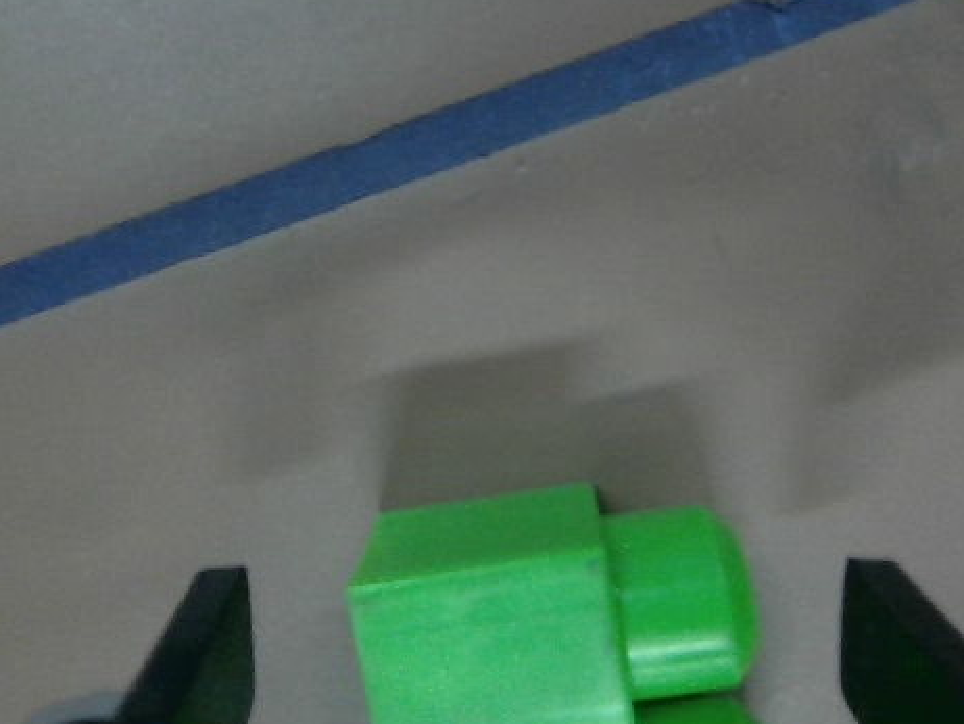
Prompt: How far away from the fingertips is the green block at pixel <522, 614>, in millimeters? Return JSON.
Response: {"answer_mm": 24}

